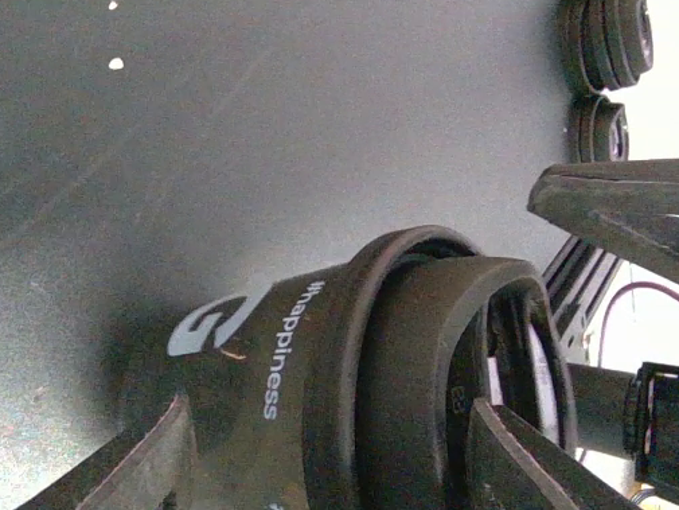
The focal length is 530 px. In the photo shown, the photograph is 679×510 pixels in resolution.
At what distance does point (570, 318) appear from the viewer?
454 millimetres

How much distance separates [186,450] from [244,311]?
0.146ft

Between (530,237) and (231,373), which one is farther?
(530,237)

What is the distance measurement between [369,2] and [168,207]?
14.9cm

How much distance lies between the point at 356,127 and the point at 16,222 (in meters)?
0.15

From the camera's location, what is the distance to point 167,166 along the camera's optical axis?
173 millimetres

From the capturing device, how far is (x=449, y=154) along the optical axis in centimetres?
31.3

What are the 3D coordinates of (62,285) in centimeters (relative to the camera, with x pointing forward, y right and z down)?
(14.8, -7.9, 0.9)

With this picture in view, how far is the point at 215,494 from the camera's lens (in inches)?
4.50

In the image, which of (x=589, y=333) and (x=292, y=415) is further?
(x=589, y=333)

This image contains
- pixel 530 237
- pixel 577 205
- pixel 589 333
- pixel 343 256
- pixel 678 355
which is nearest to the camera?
pixel 577 205

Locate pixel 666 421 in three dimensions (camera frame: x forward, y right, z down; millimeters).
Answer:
(339, 208, 106)

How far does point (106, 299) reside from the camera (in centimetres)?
15.9

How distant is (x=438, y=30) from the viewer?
30.0 cm

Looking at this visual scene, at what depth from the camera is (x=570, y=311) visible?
46.4cm

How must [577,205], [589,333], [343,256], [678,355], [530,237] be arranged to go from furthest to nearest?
[678,355] > [589,333] > [530,237] > [343,256] > [577,205]

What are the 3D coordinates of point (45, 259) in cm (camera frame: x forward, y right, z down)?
(14.4, -8.2, 0.1)

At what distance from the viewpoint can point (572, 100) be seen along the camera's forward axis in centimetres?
47.3

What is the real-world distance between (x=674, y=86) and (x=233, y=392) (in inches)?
23.94

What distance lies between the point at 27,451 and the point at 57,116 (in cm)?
9.3

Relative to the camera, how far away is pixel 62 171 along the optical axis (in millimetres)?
148

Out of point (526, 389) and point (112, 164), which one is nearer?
point (526, 389)

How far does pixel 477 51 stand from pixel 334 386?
303mm
